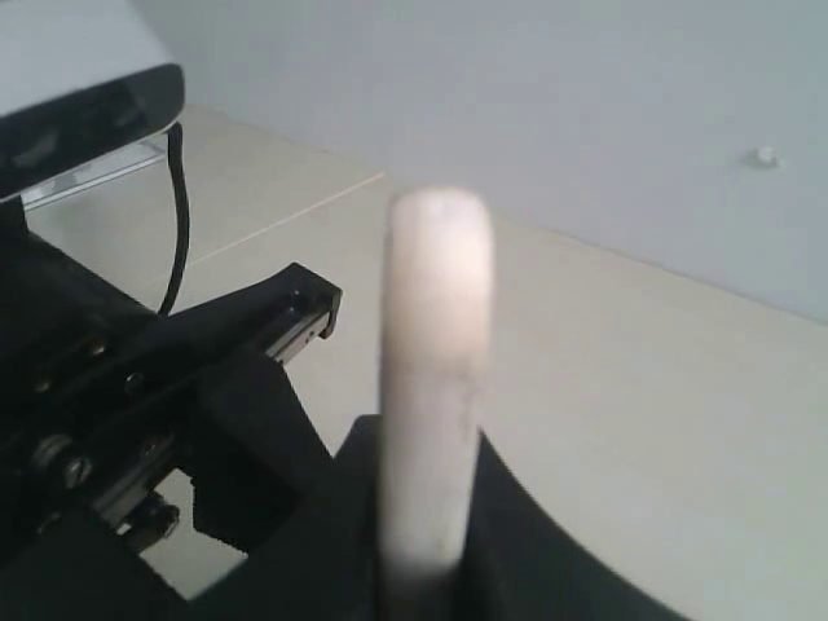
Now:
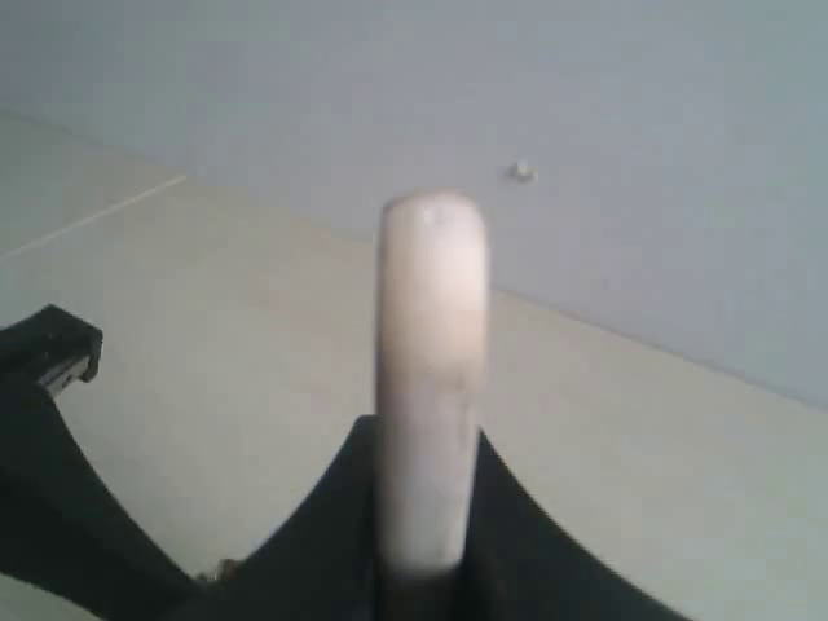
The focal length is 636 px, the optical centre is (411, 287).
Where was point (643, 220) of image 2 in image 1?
out of view
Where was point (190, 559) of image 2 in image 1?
hidden
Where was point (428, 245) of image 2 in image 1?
moved
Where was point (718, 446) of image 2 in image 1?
out of view
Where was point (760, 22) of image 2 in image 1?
out of view
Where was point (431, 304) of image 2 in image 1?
moved
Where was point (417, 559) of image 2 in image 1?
moved
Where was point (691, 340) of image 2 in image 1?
out of view
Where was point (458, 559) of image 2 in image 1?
moved
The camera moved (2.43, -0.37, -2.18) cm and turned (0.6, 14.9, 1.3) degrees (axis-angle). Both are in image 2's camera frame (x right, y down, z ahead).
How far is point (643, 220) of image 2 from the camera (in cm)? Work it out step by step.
Same point in image 1: out of view, so can't triangulate
Depth ≈ 49.6 cm
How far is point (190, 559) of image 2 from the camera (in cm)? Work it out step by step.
Same point in image 1: hidden, so can't triangulate
Depth ≈ 41.4 cm
